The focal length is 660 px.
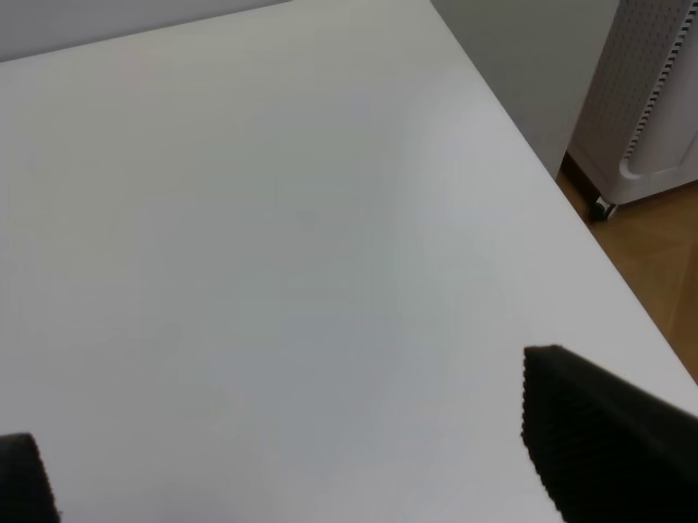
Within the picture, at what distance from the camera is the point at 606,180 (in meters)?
1.232

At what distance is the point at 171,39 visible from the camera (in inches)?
20.94

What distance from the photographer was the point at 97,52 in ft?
1.716

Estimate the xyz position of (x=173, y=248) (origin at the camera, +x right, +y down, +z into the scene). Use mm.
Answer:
(-105, -8, 396)

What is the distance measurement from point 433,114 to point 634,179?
845mm

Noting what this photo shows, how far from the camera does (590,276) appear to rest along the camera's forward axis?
14.61 inches

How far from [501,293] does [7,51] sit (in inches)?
17.17

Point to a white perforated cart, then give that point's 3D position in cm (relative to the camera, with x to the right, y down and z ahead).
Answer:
(654, 88), at (46.0, -26.4, 101.8)

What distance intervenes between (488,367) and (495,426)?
32 mm

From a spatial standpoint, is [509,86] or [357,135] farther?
[509,86]

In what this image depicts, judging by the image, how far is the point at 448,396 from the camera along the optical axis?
328 millimetres

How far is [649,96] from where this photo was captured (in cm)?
103.1

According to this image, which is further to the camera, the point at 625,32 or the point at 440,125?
the point at 625,32

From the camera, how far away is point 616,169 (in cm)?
118.9

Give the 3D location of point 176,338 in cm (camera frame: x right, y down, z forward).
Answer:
(-9.4, 4.1, 35.6)

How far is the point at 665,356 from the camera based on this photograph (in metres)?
0.340

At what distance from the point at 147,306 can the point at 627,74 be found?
93.9 cm

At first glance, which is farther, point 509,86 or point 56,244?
point 509,86
